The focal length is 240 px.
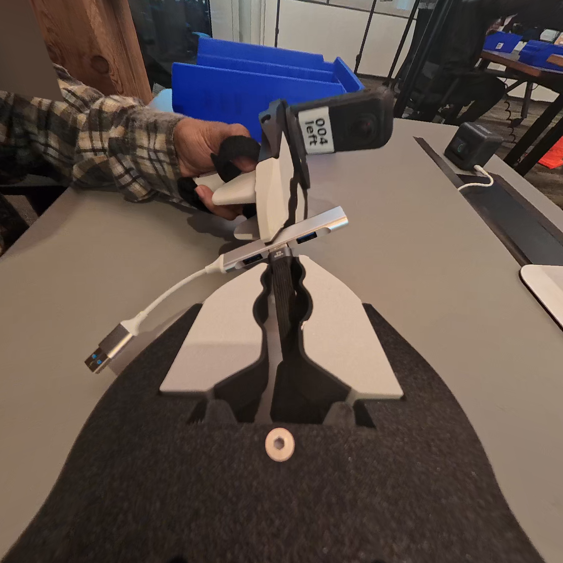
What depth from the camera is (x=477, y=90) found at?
1831 mm

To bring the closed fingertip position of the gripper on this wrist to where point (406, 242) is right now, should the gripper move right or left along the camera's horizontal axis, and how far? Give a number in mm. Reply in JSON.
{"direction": "right", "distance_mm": 162}

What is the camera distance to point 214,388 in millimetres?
64

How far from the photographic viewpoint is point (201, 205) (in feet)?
0.767

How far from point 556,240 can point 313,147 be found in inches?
15.61

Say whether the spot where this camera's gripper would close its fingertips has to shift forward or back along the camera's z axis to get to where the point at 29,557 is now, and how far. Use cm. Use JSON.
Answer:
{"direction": "back", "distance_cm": 10.5}

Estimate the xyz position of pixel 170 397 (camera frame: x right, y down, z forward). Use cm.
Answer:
(-2.9, 3.0, 6.2)

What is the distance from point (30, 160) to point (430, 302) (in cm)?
48.4

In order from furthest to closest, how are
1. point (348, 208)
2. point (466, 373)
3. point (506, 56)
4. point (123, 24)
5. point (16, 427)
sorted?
point (506, 56) > point (123, 24) > point (348, 208) > point (466, 373) > point (16, 427)

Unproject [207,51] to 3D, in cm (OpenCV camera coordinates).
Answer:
(-14.7, -45.7, 46.8)

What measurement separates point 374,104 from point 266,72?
0.440 metres

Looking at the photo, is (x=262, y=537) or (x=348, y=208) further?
(x=348, y=208)

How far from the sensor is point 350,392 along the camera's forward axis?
6.4cm

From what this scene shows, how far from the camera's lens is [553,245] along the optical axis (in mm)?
340

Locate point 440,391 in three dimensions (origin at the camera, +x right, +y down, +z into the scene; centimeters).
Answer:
(4.3, 3.0, 6.4)

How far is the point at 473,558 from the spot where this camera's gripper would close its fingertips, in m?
0.123

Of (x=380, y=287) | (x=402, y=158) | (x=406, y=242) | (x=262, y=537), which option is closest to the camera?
(x=262, y=537)

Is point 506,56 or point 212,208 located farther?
point 506,56

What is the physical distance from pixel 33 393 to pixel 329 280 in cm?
21.3

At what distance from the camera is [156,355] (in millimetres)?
72

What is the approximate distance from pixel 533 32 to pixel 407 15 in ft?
6.775

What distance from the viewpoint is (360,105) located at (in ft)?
0.637

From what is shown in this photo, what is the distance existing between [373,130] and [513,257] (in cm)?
27.2

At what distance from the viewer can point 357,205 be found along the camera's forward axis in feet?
1.136

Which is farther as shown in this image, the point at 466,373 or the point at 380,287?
the point at 380,287

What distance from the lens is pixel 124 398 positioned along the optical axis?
6.1cm

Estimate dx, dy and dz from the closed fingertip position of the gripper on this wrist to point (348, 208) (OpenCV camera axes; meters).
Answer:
(0.096, -0.097, 0.197)
